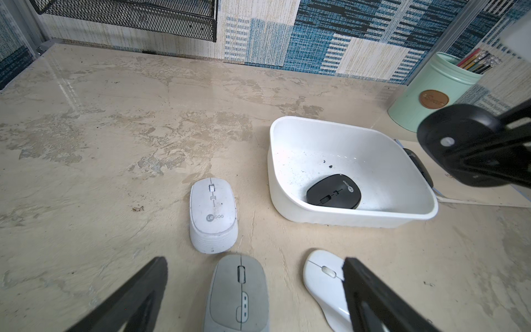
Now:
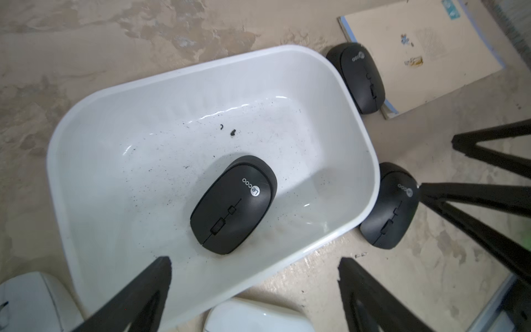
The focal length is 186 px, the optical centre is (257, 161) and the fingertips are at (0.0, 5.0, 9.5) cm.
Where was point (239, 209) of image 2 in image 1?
[340, 194]
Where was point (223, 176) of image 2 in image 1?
[330, 176]
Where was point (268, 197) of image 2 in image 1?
[358, 197]
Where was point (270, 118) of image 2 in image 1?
[353, 168]
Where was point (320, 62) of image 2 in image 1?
[389, 140]
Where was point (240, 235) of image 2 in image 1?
[342, 207]
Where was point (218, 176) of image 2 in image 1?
[326, 176]
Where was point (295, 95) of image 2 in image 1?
[369, 162]
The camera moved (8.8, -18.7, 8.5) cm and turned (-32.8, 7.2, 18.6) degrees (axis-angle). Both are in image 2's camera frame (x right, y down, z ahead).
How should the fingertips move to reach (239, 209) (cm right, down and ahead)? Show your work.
Match in image 1: (340, 194)
Lens distortion: small
With the camera's turn undone = (340, 194) rotated by (32.8, -7.2, -18.6) degrees = (309, 59)
Shift in y = 59 - 209 = -150 px
Pixels from centre = 59 - 161 = -102 px
Depth = (focal length * move down - pixels from centre * move ahead) / shift = (186 * (-18.7) - (-102) * 8.5) / (-150) = (-3478.2 - (-867)) / (-150) = -2611.2 / (-150) = 17.4 cm
Right of the camera ≈ -1.7 cm
Down from the camera ≈ 4.2 cm
From the fingertips = (right, down, depth) - fingertips = (-1.7, 4.2, 17.4) - (0.0, 5.0, 9.5) = (-1.7, -0.8, 7.9) cm
Is that point where the fingertips would close? no
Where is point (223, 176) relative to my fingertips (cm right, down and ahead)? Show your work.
Match in image 1: (330, 176)
Lens distortion: small
With the camera's turn undone = (330, 176) rotated by (32.8, -7.2, -18.6) degrees = (296, 40)
Shift in y = 40 - 176 = -136 px
Pixels from centre = 40 - 161 = -121 px
Depth = (focal length * move down - pixels from centre * move ahead) / shift = (186 * (-18.7) - (-121) * 8.5) / (-136) = (-3478.2 - (-1028.5)) / (-136) = -2449.7 / (-136) = 18.0 cm
Right of the camera = (x - centre x) * depth / focal length = (223 - 257) * 18.0 / 186 = -3.3 cm
Down from the camera = (y - centre y) * depth / focal length = (176 - 161) * 18.0 / 186 = 1.5 cm
From the fingertips = (right, down, depth) - fingertips = (-3.3, 1.5, 18.0) - (0.0, 5.0, 9.5) = (-3.3, -3.5, 8.5) cm
Is that point where the fingertips would close? no
